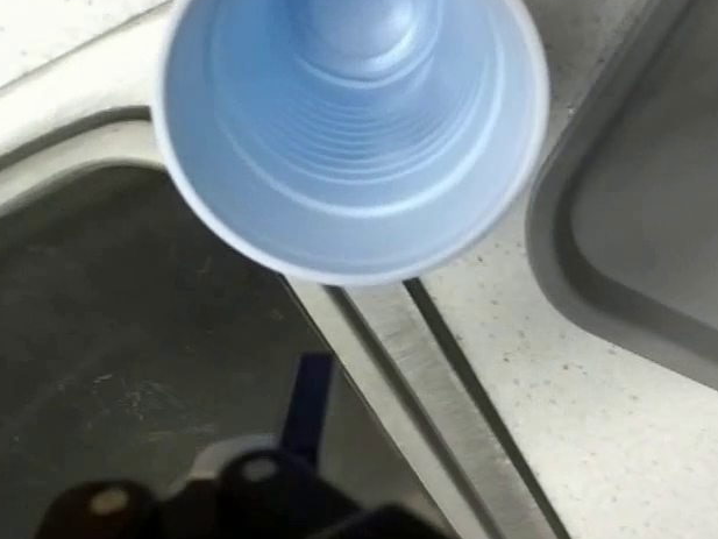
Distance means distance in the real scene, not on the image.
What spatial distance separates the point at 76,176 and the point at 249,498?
26.7 cm

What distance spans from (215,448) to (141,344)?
3.20 inches

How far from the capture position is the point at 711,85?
314 millimetres

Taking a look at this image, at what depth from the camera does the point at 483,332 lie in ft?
1.20

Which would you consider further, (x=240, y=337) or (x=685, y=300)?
(x=240, y=337)

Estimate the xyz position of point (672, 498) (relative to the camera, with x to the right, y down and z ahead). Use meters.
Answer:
(0.152, 0.112, 0.405)

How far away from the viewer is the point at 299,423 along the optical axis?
131mm

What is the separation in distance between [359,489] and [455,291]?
124 millimetres

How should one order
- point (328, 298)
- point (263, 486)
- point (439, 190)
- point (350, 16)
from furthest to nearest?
1. point (328, 298)
2. point (350, 16)
3. point (439, 190)
4. point (263, 486)

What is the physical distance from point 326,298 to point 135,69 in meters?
0.11

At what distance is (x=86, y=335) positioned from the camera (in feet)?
1.70

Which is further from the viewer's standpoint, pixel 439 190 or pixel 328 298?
pixel 328 298

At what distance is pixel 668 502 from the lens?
1.331 feet

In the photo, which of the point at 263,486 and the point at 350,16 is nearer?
the point at 263,486

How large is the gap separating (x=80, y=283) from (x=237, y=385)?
0.11m

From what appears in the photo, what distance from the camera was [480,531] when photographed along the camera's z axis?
40.6 centimetres

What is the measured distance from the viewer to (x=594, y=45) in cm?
31.1

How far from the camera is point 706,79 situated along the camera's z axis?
1.027ft

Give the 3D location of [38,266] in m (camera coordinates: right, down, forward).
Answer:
(-0.180, -0.002, 0.493)

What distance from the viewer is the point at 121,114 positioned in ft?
1.09

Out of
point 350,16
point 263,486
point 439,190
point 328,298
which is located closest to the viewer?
point 263,486

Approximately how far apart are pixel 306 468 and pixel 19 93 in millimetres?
257

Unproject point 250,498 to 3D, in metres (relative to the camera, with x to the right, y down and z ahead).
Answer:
(-0.014, 0.030, 0.110)
